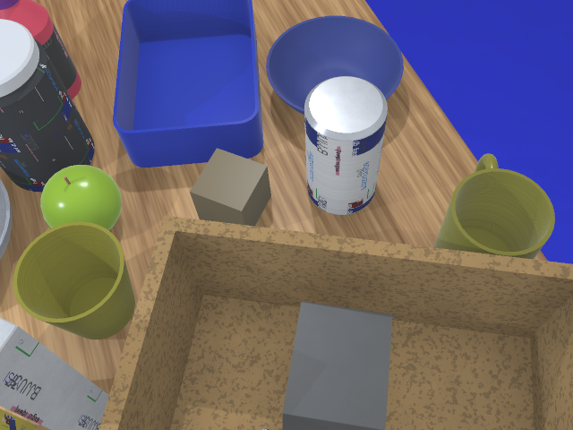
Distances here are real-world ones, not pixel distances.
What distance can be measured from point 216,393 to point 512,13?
1657mm

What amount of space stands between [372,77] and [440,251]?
287mm

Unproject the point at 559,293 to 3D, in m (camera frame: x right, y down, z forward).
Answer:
(0.188, 0.054, 0.402)

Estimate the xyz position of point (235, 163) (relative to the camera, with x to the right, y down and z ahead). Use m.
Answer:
(-0.045, -0.046, 0.526)

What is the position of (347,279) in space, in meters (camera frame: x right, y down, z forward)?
(0.046, 0.048, 0.438)

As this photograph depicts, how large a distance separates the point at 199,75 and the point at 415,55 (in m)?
1.185

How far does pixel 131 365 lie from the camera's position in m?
0.367

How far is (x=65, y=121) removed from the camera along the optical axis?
533 mm

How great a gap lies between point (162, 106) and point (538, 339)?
16.83 inches

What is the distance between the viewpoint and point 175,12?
65.8 centimetres

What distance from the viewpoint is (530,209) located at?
466mm

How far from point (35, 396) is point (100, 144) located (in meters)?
0.317

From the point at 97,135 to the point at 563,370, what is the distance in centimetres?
48.2

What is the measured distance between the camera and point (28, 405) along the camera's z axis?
0.348 m

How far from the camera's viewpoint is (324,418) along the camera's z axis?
0.369 meters

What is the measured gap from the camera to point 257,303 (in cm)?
50.9

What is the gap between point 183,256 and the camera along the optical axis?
0.442m

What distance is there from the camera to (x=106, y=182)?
52.1cm
